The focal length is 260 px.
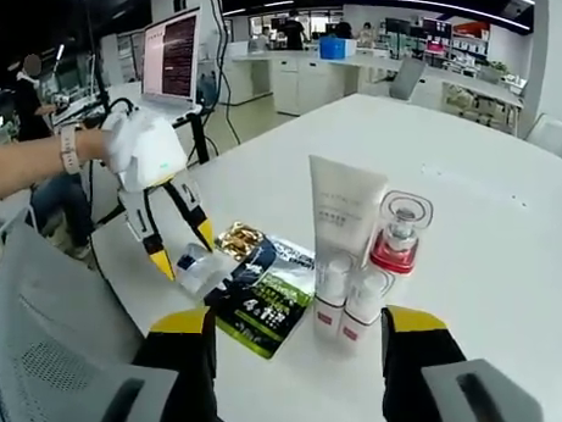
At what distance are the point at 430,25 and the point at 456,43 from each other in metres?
1.27

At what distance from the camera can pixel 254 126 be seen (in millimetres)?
2808

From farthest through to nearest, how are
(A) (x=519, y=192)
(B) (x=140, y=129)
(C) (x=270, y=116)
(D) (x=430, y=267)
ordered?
(C) (x=270, y=116), (A) (x=519, y=192), (D) (x=430, y=267), (B) (x=140, y=129)

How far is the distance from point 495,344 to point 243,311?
30.9 cm

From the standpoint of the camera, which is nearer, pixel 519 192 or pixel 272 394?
pixel 272 394

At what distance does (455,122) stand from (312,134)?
1.918ft

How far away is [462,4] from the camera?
2947 mm

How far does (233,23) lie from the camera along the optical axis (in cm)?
456.8

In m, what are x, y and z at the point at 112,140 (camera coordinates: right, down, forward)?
(-0.150, -0.059, 0.186)

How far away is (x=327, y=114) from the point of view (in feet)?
2.72

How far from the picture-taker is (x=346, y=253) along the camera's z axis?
0.642 feet

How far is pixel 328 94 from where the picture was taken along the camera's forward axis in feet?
8.33

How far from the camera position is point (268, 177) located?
20.42 inches

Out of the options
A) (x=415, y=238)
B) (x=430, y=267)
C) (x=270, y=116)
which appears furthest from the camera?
(x=270, y=116)

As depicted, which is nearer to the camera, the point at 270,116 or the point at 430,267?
the point at 430,267

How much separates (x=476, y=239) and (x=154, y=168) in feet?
1.49

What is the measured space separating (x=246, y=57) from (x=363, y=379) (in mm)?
3501

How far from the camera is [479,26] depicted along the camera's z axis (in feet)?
10.05

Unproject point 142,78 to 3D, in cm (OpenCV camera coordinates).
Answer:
(-44.6, -40.4, 64.4)

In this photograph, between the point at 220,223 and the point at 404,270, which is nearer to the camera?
the point at 404,270

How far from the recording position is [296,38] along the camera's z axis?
3627mm

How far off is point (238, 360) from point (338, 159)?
460mm

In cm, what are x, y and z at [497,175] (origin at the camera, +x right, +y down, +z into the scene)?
(54.0, -8.2, 46.8)
